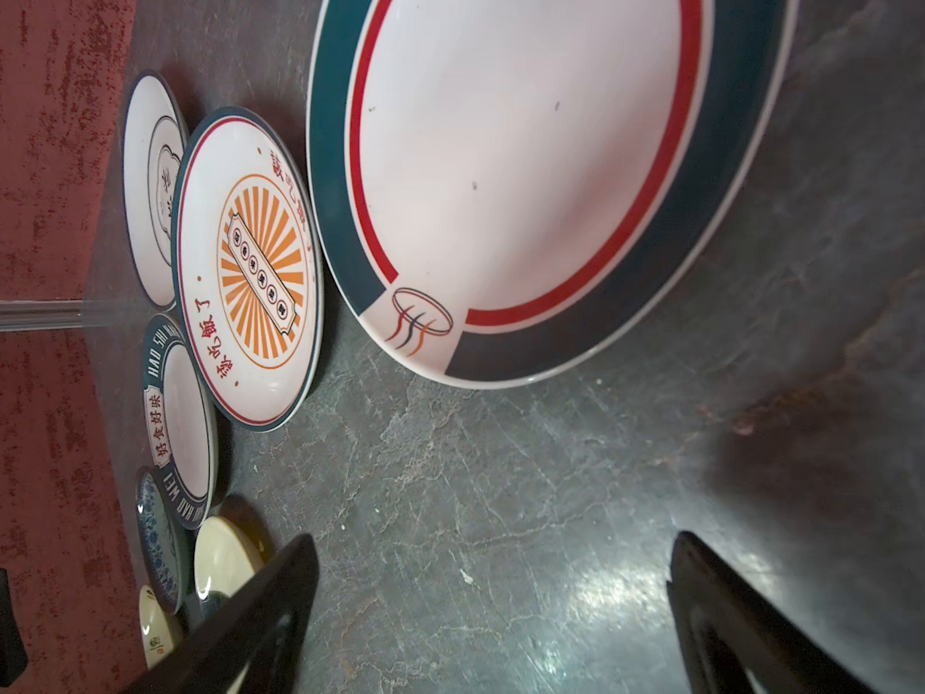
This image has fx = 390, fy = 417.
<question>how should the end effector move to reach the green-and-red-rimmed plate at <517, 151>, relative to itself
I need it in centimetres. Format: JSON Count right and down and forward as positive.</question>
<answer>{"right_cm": 1, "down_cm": -8, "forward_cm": 8}</answer>
